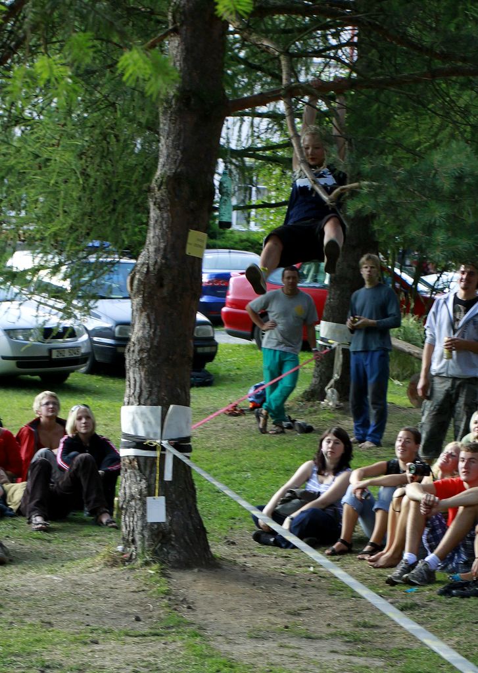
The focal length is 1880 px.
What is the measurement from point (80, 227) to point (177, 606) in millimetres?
5150

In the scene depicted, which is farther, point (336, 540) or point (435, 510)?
point (336, 540)

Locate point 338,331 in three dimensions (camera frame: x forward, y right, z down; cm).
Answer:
(2280, 120, -6)

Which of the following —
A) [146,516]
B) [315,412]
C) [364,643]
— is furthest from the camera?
[315,412]

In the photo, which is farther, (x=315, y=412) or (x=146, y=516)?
(x=315, y=412)

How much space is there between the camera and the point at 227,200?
15062 millimetres

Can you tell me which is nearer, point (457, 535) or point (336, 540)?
point (457, 535)

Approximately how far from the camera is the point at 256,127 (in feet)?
61.6

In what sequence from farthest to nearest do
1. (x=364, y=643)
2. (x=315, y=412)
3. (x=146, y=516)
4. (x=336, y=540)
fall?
(x=315, y=412), (x=336, y=540), (x=146, y=516), (x=364, y=643)

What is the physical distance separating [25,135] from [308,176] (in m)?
3.71

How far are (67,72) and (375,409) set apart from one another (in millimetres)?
13138

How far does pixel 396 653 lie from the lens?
9.43 m

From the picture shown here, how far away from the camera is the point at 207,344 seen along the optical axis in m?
29.7

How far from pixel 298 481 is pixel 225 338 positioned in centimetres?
2610

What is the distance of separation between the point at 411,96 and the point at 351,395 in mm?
7066

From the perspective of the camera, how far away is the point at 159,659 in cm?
868

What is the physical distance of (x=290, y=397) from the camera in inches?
1011

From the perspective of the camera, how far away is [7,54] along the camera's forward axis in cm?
1042

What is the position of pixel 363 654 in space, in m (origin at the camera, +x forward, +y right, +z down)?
(9.29, 0.61, 1.58)

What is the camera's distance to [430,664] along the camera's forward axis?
9148 mm

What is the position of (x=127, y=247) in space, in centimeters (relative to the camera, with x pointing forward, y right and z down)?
(1552, -92, -74)

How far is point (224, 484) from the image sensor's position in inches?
687

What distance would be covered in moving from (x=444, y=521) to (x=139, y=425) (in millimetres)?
2356
